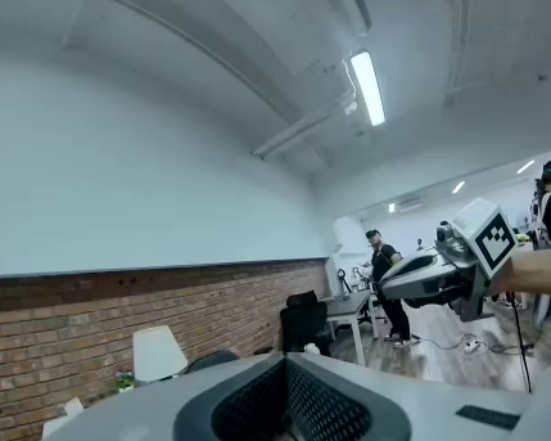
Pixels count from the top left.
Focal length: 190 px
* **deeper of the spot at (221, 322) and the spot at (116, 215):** The spot at (221, 322).
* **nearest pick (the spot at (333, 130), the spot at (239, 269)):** The spot at (239, 269).
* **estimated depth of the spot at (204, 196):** 152 cm.
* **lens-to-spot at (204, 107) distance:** 194 cm.
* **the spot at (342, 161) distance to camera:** 358 cm.
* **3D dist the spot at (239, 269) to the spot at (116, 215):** 110 cm.
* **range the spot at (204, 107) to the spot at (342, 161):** 257 cm.
